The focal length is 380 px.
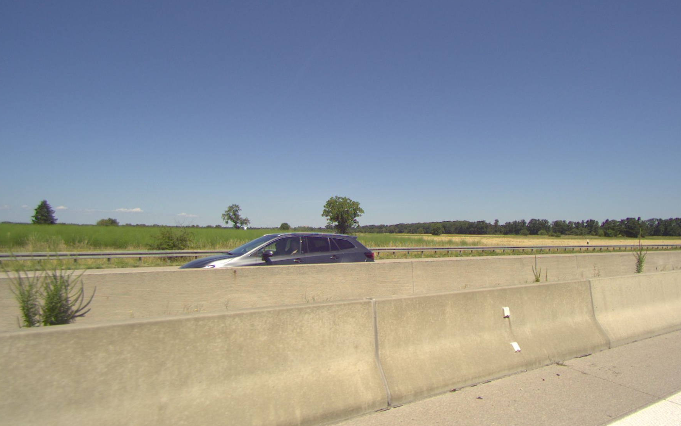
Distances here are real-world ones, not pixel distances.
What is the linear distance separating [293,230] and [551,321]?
38582 mm

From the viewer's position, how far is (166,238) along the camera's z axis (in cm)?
2445

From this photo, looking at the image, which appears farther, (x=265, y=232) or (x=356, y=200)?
(x=356, y=200)

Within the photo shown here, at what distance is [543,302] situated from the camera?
4589mm

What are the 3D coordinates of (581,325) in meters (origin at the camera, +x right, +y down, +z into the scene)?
(3.08, 1.38, 4.81)

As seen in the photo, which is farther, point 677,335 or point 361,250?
point 361,250

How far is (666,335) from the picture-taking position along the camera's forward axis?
17.2 ft

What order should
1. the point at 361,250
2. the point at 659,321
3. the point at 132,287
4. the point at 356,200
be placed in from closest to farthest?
the point at 132,287, the point at 659,321, the point at 361,250, the point at 356,200

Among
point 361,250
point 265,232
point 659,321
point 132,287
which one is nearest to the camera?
point 132,287

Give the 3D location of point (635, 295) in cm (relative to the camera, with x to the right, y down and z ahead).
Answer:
(450, 120, 573)

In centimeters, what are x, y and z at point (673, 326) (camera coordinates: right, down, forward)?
(507, 166, 570)

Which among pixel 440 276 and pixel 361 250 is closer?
pixel 440 276

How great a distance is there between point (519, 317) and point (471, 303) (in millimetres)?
809

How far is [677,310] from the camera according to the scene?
20.2 feet

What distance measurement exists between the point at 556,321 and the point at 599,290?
46.5 inches

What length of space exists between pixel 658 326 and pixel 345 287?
472cm

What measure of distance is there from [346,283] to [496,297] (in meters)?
2.30

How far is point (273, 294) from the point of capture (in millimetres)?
5166

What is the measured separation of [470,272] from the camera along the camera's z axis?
7100 mm

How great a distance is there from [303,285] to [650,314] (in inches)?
206

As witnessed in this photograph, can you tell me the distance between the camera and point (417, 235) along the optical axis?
1983 inches

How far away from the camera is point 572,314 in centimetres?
482

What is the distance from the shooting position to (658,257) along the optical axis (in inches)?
436
